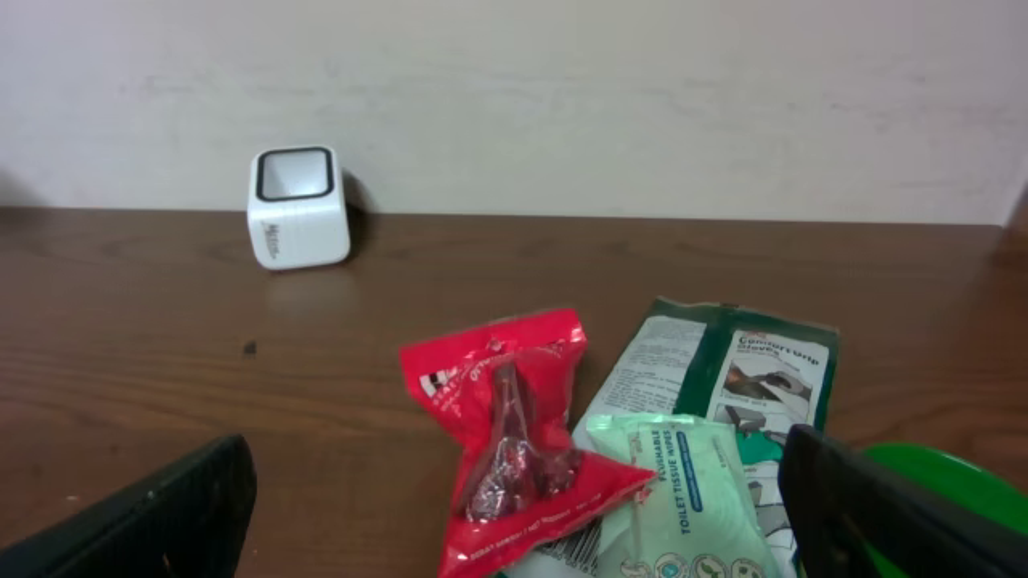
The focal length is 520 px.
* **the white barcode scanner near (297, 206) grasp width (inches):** 3.3
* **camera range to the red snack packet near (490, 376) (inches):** 10.7
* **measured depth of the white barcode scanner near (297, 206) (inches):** 18.6
